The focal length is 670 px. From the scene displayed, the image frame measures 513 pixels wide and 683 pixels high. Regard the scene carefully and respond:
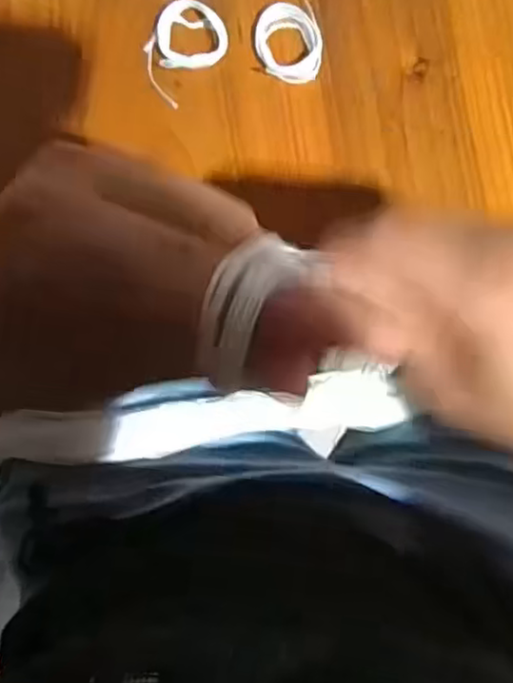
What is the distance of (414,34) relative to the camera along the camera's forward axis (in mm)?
353

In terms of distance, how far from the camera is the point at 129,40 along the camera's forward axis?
0.36 m

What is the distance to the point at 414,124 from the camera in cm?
35.6

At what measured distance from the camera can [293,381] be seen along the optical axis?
15.2cm

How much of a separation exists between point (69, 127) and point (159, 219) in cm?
24.1

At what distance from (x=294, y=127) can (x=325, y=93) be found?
0.03 meters

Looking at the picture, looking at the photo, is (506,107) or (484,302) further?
(506,107)

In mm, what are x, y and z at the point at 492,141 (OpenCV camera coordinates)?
(129, -109, 353)

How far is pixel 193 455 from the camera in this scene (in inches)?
18.35

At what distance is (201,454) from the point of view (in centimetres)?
46.8

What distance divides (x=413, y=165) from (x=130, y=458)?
0.847 feet

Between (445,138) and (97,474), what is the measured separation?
300 millimetres

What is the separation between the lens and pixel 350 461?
1.637ft

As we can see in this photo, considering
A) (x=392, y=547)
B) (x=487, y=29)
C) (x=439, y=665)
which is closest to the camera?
(x=439, y=665)

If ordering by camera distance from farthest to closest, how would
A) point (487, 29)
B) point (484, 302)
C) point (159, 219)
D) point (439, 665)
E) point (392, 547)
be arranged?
point (392, 547) > point (487, 29) > point (439, 665) > point (484, 302) > point (159, 219)

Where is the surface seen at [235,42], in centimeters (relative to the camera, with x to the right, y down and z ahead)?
(-1.2, -17.0, 36.4)

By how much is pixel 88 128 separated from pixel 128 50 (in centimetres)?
5.0

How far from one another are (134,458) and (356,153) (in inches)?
9.55

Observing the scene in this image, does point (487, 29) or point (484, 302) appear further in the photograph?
point (487, 29)

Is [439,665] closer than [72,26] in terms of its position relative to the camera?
Yes

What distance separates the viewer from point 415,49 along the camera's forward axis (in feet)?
1.16

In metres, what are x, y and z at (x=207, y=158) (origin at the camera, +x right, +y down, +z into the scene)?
(-0.027, -0.101, 0.361)

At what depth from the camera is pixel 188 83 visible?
36.3 cm
